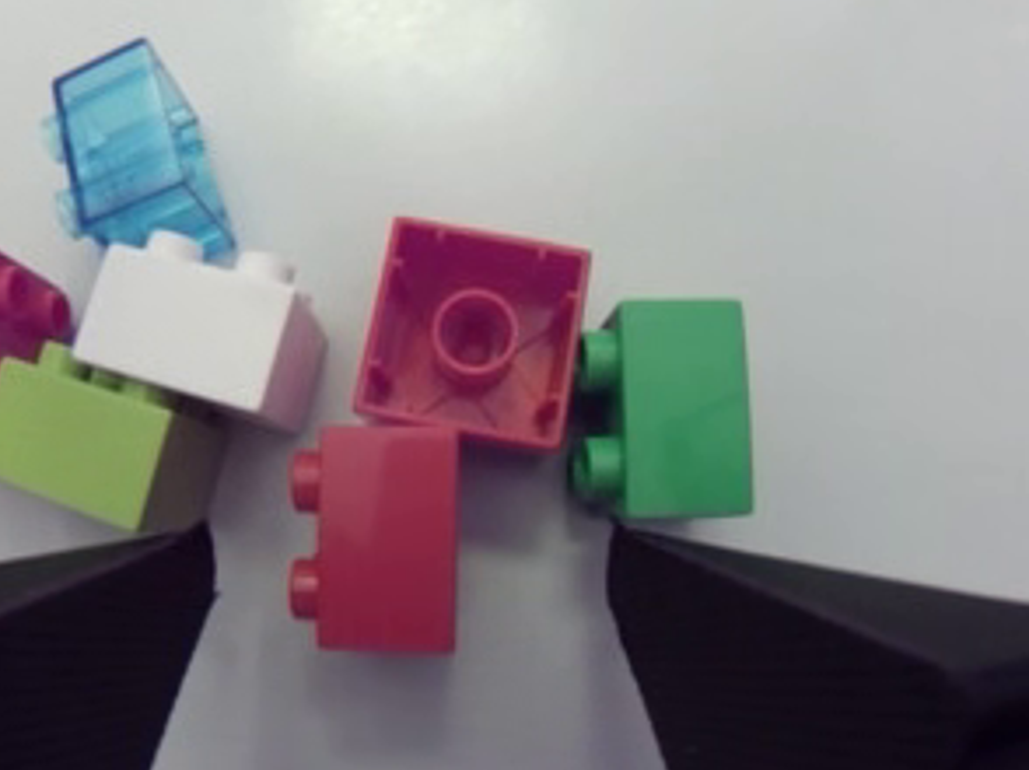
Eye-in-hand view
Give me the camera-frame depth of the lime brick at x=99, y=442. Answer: 11.1 cm.
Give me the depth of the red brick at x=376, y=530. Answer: 10.6 cm.
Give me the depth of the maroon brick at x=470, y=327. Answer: 12.6 cm.
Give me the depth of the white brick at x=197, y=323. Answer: 11.4 cm.
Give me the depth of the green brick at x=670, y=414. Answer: 10.7 cm.
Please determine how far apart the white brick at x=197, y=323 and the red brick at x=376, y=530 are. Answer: 4.0 cm.
